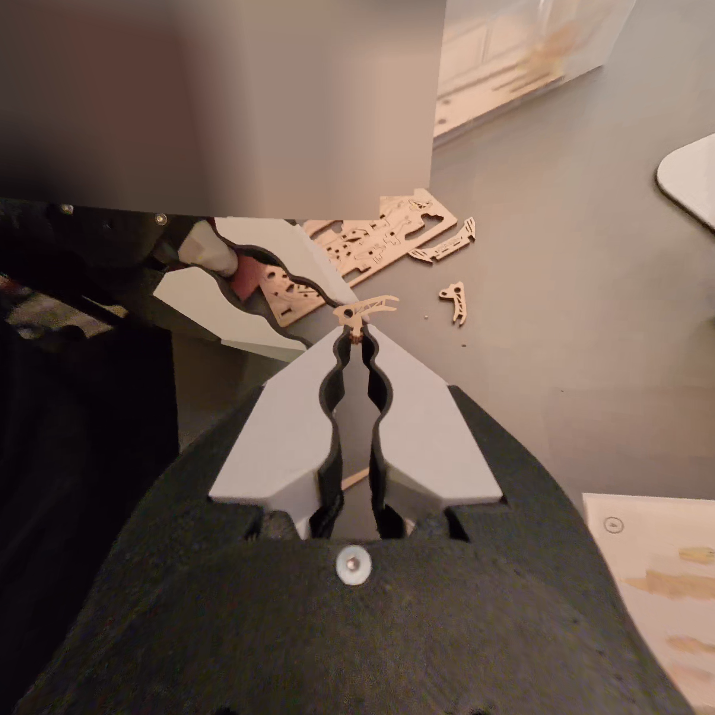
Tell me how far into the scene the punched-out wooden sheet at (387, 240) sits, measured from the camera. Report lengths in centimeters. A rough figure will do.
25 centimeters.

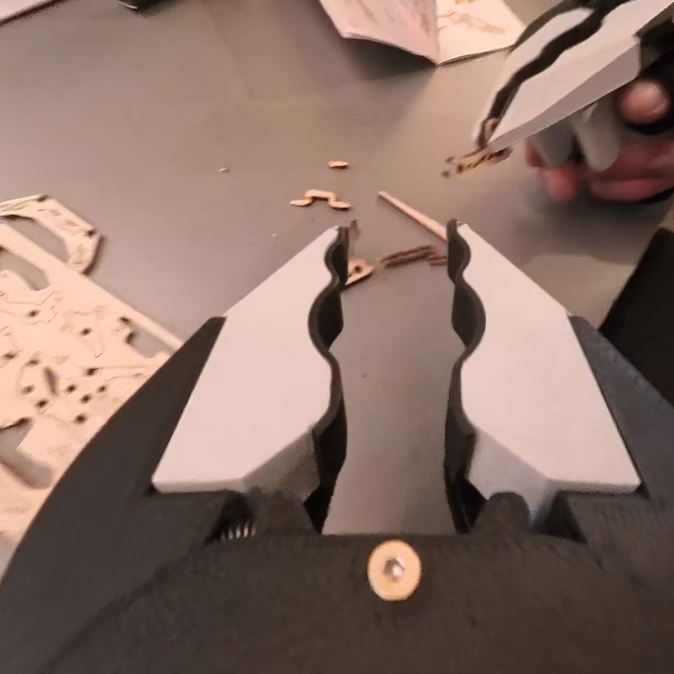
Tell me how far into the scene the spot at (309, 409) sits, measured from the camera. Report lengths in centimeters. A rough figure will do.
8 centimeters.

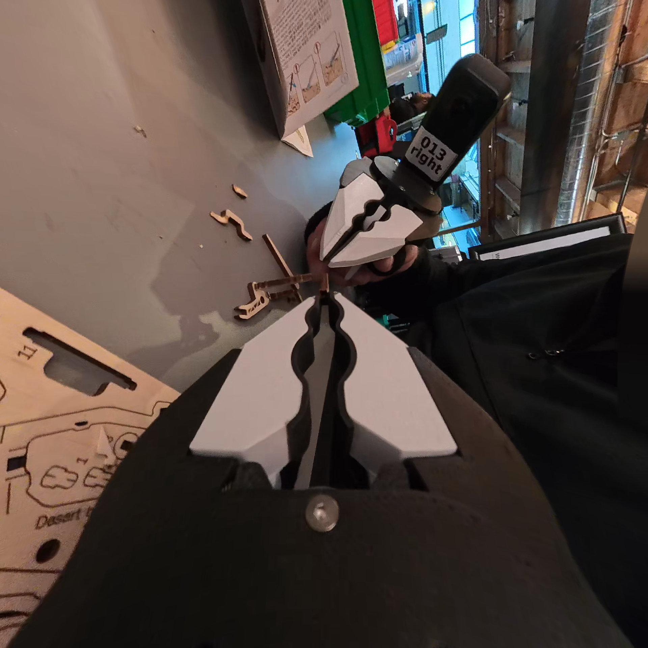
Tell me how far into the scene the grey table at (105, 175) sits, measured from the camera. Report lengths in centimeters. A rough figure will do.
10 centimeters.

